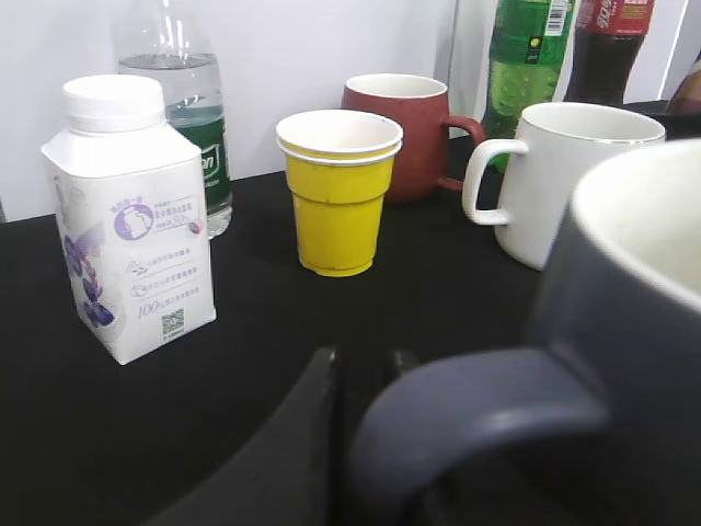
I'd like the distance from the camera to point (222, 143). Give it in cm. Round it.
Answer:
~34 cm
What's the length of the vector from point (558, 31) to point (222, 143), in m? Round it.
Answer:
~0.28 m
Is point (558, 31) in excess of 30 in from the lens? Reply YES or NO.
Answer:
NO
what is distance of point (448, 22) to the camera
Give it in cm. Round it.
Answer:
~52 cm
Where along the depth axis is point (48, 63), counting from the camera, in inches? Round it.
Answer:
~14 in
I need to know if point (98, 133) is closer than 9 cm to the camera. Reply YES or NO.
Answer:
NO
